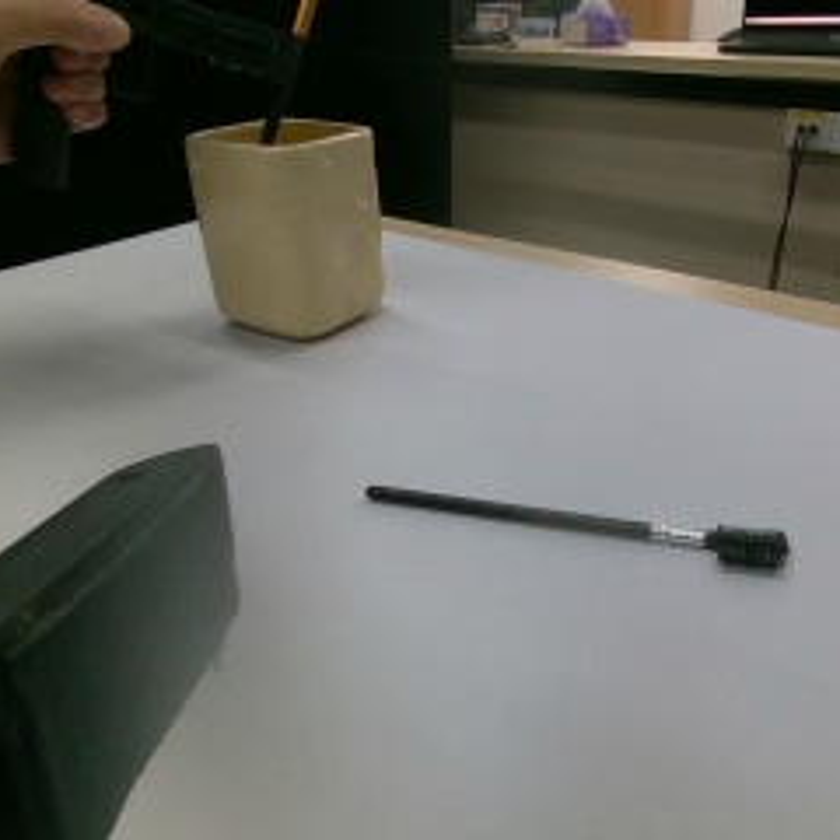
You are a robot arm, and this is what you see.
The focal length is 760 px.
farther object (the black brush | the cup) ... the cup
the cup - width ... 9.8 cm
